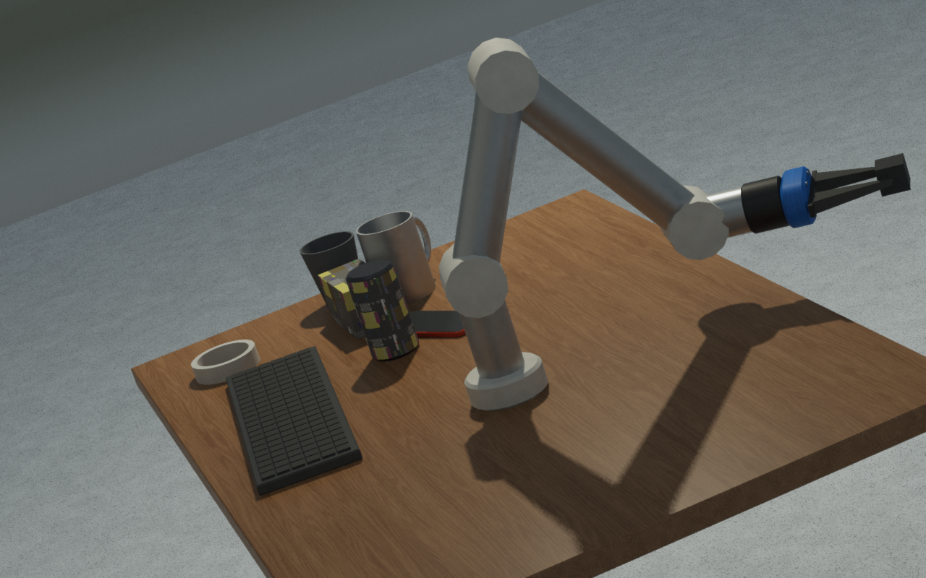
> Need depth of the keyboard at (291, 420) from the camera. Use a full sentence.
The picture puts the keyboard at (291, 420) at a depth of 9.3 feet.
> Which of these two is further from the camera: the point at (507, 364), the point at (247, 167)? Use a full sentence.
Checking the point at (507, 364) against the point at (247, 167), the farther from the camera turns out to be the point at (247, 167).
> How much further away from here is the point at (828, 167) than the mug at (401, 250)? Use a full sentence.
Depth-wise, the point at (828, 167) exceeds the mug at (401, 250) by 7.5 feet.
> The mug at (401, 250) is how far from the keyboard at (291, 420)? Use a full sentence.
A straight line from the keyboard at (291, 420) to the mug at (401, 250) would be 1.3 feet long.
